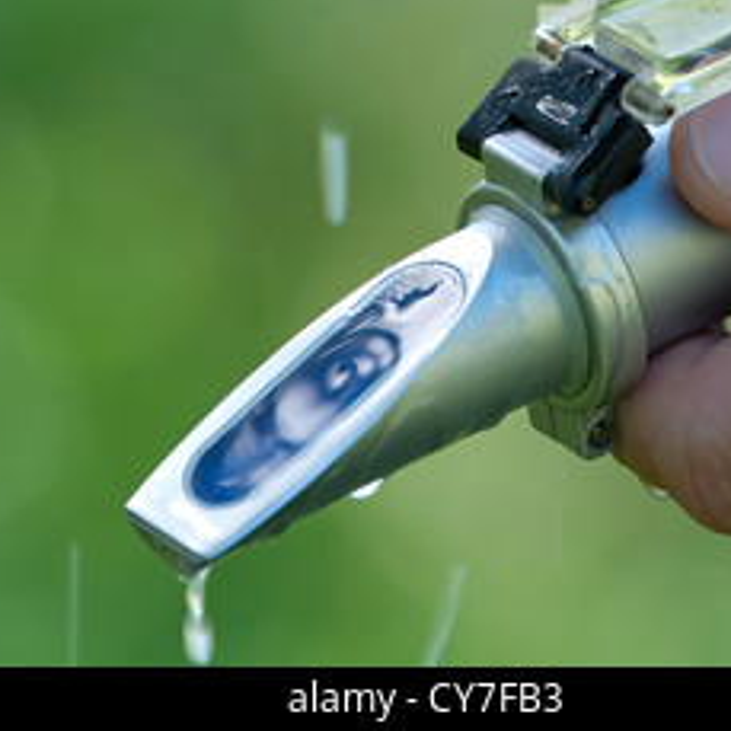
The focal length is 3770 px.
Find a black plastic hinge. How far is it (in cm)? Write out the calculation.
Location: (566, 122)
Opposite edges: (496, 84), (640, 164)
Span in the image = √((640 - 496)² + (164 - 84)²) = 165 px
Physical span ≈ 1.6 cm
Distance = focal length · physical span / span in the image = 3770 · 1.6 / 165 = 36.6 cm
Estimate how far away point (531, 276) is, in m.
0.370
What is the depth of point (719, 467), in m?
0.405
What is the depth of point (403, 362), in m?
0.359
